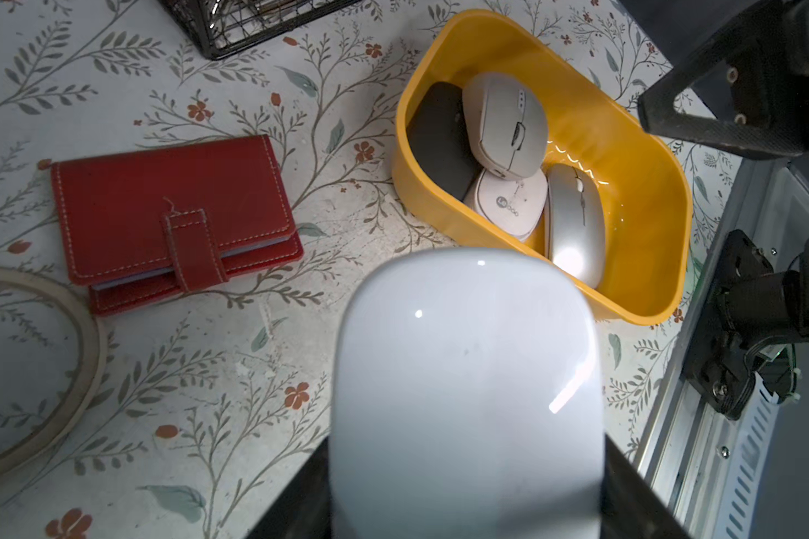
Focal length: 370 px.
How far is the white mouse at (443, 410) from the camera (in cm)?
7.0
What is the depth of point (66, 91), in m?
0.21
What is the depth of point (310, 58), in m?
0.28
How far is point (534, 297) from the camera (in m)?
0.07
